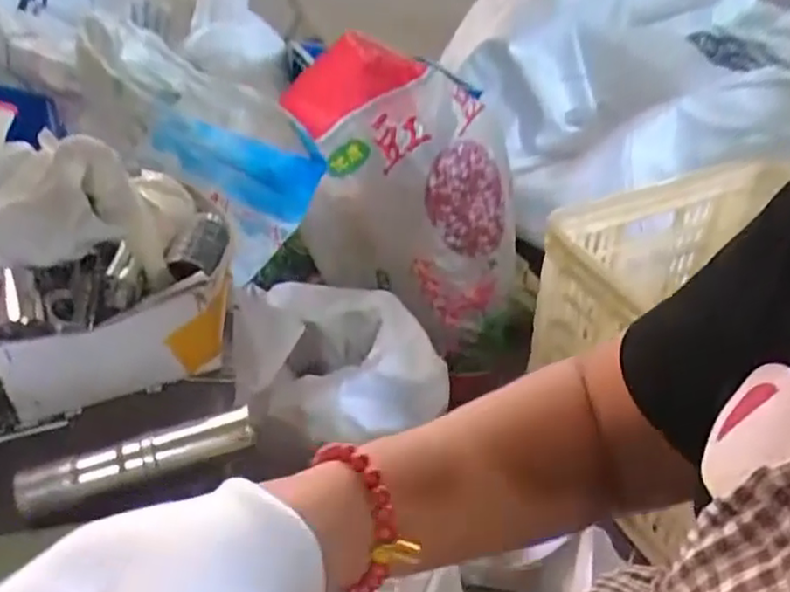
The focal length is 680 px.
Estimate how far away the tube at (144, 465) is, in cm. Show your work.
Edges: (13, 499), (251, 427)
True span ≈ 13.4 cm
Apparent span = √((251 - 13)² + (499 - 427)²) = 249 px
Depth = focal length · true span / apparent span = 680 · 13.4 / 249 = 36.6 cm
